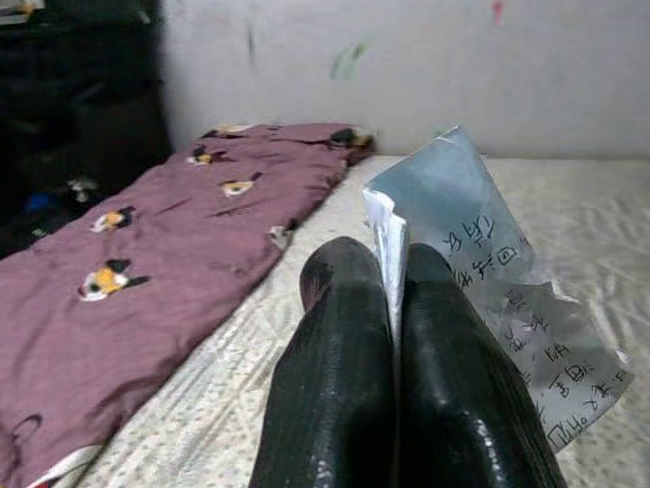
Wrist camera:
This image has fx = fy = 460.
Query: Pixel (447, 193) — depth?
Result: roughly 11.0 cm
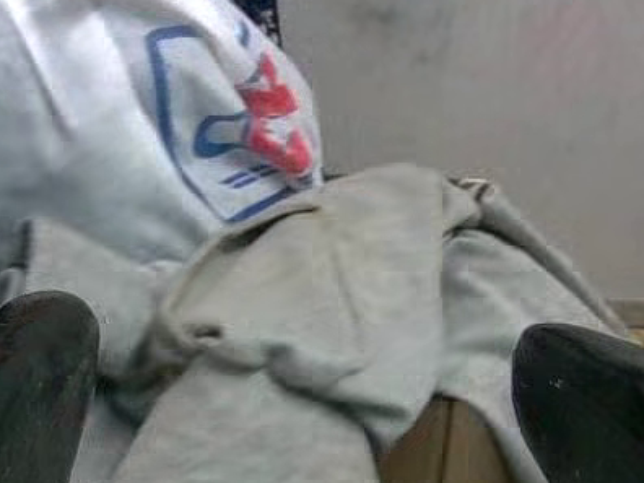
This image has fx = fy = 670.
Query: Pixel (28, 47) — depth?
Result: roughly 27.0 cm
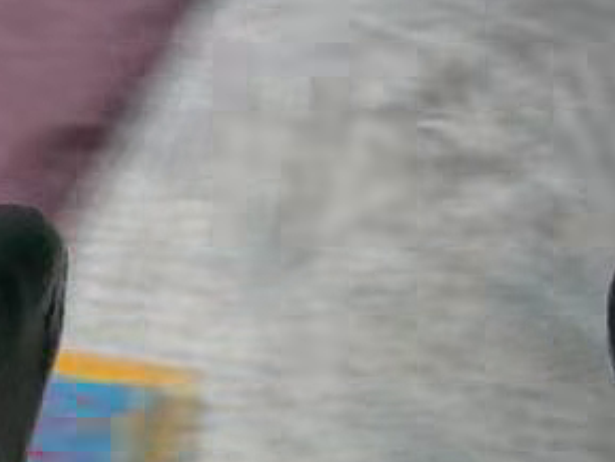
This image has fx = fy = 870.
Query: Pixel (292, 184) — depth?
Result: roughly 50.6 cm
